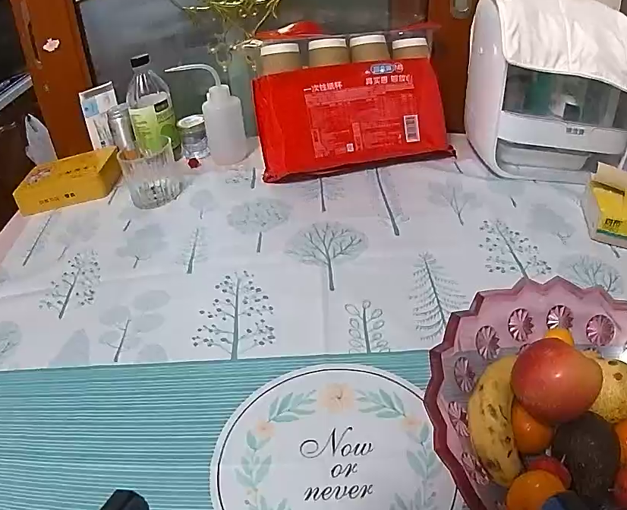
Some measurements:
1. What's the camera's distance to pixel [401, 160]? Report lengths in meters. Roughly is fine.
Approximately 0.72 m.
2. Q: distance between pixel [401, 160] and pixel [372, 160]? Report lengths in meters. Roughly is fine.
Around 0.07 m, point to point.
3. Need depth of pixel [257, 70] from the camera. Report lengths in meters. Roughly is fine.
Roughly 0.62 m.
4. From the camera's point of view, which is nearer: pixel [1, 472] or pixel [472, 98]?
Pixel [1, 472] is closer to the camera.
